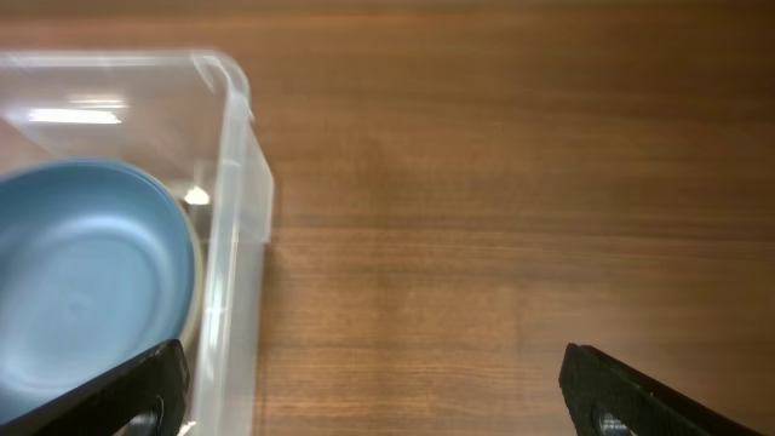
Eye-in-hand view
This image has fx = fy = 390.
> What side-to-side motion aligns the claw with the container at (147, 108)? A rough figure will do.
Left: 17 centimetres
> How far forward along the gripper's axis does the container at (147, 108) sit relative to the gripper's fingertips? A rough figure will do.
21 centimetres
> Up or down, and how much, to bring the fingers in line with the container at (147, 108) in the wrist camera picture? A rough figure will do.
Up: 3 centimetres
